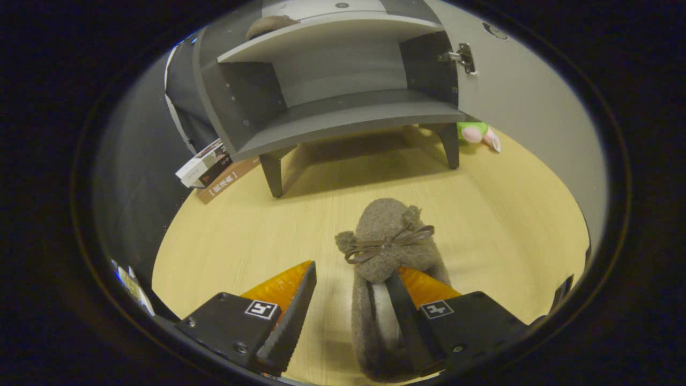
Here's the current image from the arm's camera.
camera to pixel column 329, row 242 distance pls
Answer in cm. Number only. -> 22.8
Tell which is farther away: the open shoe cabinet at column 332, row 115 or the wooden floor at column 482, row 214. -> open shoe cabinet
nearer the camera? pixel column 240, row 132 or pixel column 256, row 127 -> pixel column 240, row 132
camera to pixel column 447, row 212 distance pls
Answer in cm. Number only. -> 22.1
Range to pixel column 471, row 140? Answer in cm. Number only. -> 28.4
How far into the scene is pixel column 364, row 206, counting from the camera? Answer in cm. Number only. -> 27.1
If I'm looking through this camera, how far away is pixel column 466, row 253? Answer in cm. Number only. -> 16.2
